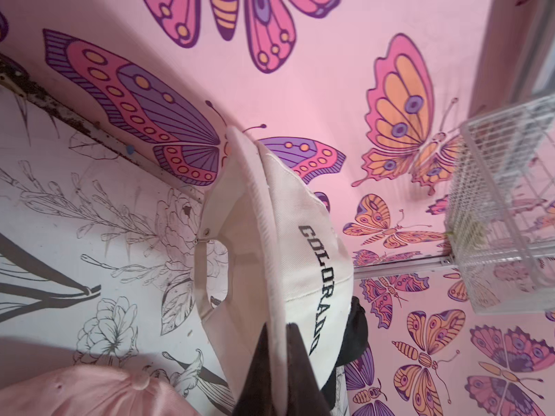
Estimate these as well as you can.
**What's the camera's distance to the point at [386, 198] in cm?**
It's 42.7 centimeters away.

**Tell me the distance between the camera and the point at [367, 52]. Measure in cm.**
It's 20.1 centimeters away.

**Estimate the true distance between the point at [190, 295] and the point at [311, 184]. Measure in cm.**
approx 22.9 centimeters

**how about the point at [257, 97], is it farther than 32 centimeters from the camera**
No

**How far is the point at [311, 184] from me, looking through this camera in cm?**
37.5 centimeters, roughly.

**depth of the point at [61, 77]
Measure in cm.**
Looks like 21.0 centimeters.

